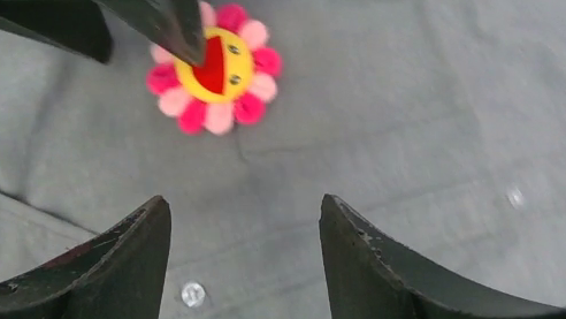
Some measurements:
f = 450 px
the round plush flower brooch left-right offset (centimeters; positive means right)	-1.1
the pale button at x=193, y=293 lateral offset (centimeters; use signs: + is right)	-2.8
